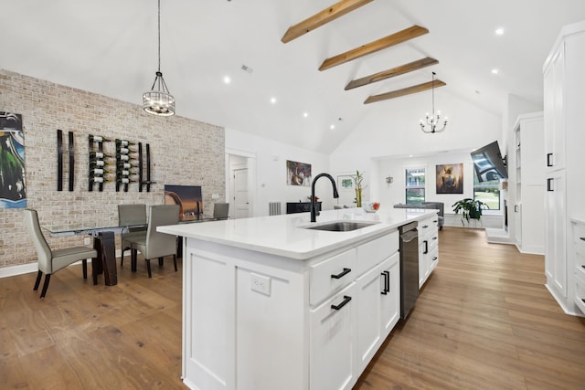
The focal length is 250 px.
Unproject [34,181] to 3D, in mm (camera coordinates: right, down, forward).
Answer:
(-3858, -205, 3777)

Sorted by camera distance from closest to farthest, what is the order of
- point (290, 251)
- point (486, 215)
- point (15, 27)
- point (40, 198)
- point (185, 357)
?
1. point (290, 251)
2. point (185, 357)
3. point (15, 27)
4. point (40, 198)
5. point (486, 215)

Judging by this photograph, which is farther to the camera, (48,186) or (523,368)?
(48,186)

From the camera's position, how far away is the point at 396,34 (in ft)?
16.2

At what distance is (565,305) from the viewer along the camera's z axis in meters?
2.31

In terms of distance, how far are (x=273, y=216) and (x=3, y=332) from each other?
2.33m

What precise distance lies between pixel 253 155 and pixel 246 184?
922 millimetres

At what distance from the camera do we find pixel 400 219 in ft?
7.02

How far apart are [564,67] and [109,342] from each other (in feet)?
14.1

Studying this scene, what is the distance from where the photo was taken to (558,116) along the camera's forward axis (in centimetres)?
232

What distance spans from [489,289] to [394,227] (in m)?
2.01

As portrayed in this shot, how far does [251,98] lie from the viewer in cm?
605

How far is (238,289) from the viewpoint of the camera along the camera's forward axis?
120 cm

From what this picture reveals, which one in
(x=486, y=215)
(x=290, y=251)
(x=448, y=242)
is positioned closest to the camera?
(x=290, y=251)

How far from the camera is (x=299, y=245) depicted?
1.05m

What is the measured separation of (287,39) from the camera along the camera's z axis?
16.0ft

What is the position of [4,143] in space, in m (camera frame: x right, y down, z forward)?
(-4.03, -0.72, 3.54)

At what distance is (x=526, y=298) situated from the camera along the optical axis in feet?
8.54

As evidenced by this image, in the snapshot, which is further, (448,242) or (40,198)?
(448,242)

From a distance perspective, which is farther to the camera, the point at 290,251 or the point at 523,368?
the point at 523,368

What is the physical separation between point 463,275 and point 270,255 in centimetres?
339

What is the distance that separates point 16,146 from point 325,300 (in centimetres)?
496

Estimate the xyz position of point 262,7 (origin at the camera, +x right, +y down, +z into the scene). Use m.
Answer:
(-0.50, -3.13, 4.22)
